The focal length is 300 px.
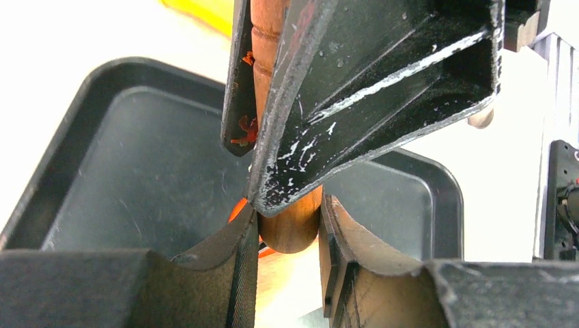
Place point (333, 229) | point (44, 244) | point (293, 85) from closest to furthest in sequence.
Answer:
1. point (293, 85)
2. point (333, 229)
3. point (44, 244)

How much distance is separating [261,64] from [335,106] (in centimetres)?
2.7

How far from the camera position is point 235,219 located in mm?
109

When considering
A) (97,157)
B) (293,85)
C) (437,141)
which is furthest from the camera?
(437,141)

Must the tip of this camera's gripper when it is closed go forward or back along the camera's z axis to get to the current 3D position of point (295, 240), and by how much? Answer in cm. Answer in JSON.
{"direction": "back", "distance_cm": 2.2}

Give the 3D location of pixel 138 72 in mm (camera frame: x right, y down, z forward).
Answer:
(-124, -73, 232)

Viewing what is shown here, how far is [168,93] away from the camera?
0.813 feet

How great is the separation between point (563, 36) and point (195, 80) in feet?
2.006

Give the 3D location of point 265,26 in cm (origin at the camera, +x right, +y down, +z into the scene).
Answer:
(-0.8, -3.8, 8.2)

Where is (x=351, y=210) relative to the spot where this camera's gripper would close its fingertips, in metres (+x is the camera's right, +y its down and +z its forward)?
(0.053, 0.023, 0.125)

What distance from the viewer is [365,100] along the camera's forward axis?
85 millimetres

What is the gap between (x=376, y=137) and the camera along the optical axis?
0.091m

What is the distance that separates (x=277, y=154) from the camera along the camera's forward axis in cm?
8.4

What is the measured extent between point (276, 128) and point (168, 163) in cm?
18.2

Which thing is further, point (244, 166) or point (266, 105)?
point (244, 166)

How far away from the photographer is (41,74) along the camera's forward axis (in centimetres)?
22.1

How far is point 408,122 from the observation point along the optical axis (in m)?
0.089

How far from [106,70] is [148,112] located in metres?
0.041

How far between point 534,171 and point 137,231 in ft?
1.508

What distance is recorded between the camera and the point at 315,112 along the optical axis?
0.262 feet

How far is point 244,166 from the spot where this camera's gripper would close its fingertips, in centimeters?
11.3

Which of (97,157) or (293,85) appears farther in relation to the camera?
(97,157)

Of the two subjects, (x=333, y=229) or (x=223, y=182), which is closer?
(x=333, y=229)

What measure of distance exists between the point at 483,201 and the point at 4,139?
441mm

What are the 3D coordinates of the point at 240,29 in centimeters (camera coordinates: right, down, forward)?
(-1.8, -4.4, 9.7)

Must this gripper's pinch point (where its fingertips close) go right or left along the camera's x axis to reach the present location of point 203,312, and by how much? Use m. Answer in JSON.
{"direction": "left", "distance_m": 0.017}

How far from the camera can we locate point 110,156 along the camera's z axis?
0.220m
